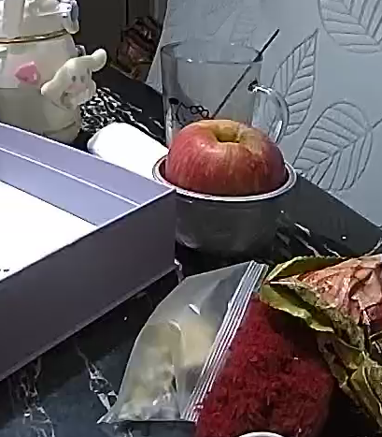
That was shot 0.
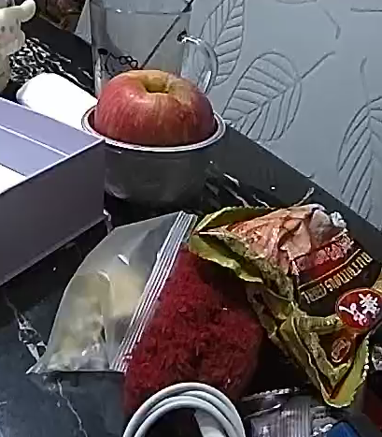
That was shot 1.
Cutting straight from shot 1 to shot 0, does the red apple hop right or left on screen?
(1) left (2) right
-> 2
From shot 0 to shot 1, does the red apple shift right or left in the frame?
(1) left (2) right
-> 1
